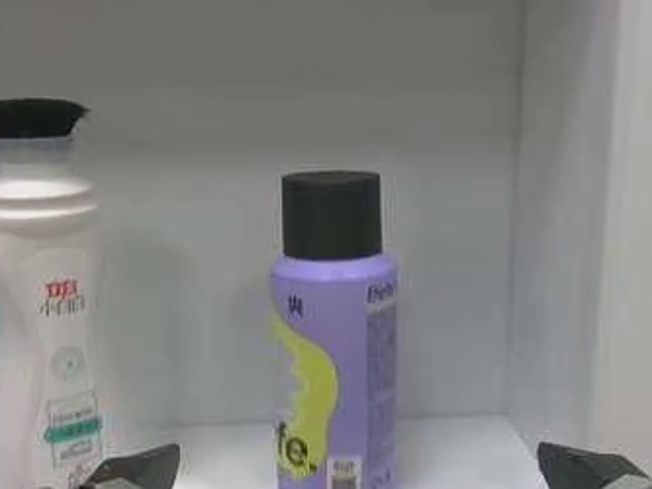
> Give an estimate of the distance between the purple bottle located at (x=333, y=355) and the white waisted bottle located at (x=42, y=308).
Options: 14.8 cm | 9.8 cm | 33.5 cm | 22.2 cm
9.8 cm
> what is distance of the purple bottle located at (x=333, y=355) to the camera
Options: 5.8 cm | 15.9 cm | 26.4 cm | 9.6 cm
26.4 cm
> Is it the white waisted bottle located at (x=42, y=308) or the spot at pixel (x=390, y=220) that's farther from the camera?
Options: the white waisted bottle located at (x=42, y=308) | the spot at pixel (x=390, y=220)
the spot at pixel (x=390, y=220)
> In terms of distance from the camera, by what margin does the spot at pixel (x=79, y=141) exceed the spot at pixel (x=633, y=437)?
Options: 4.5 cm | 7.4 cm
7.4 cm
> What is the Euclidean distance between the spot at pixel (x=304, y=347) and the spot at pixel (x=230, y=42)?
Options: 25.8 cm | 51.0 cm | 13.1 cm
13.1 cm
